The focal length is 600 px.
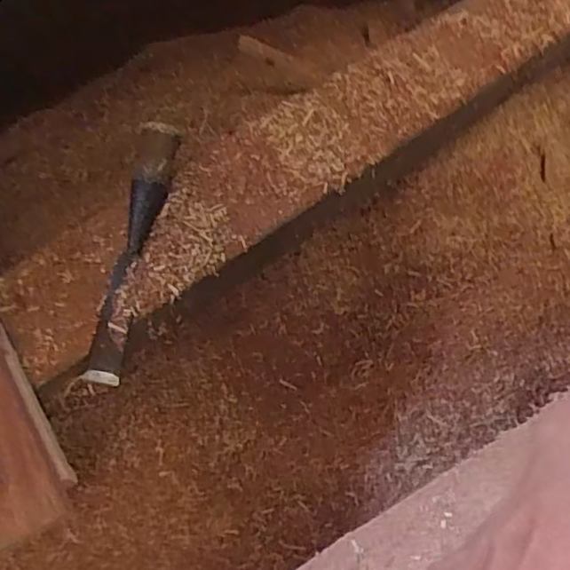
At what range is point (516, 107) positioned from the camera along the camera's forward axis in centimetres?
96.9

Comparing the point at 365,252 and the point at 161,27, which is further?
the point at 161,27

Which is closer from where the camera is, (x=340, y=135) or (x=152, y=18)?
(x=340, y=135)

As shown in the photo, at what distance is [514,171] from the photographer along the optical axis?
880mm

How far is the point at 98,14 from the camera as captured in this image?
1.082 meters

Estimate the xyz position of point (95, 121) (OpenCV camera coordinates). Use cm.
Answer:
(-35.2, -30.4, 112.0)

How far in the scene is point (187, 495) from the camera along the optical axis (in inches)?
28.02

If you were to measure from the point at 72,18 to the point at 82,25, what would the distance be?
31 millimetres

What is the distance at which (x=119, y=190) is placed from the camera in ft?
3.312

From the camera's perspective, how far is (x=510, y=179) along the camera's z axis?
2.839 feet

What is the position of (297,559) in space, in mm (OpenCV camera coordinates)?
(13, 288, 632)

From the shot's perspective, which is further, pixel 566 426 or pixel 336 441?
pixel 336 441

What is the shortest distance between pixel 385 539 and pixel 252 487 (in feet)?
0.914

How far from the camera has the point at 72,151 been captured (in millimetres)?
1136

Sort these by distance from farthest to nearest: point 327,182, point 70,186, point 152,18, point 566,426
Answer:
point 152,18, point 70,186, point 327,182, point 566,426

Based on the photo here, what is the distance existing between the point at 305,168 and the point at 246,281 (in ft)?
0.828

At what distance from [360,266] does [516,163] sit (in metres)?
0.317

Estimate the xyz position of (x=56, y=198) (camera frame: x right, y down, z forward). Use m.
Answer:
(-0.388, -0.147, 1.024)

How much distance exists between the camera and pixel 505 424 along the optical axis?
26.71 inches

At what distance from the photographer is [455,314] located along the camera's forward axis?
2.344 feet

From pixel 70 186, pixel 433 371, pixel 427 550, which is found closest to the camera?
pixel 427 550

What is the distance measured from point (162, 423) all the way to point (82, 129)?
25.79 inches

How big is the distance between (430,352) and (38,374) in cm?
43.5
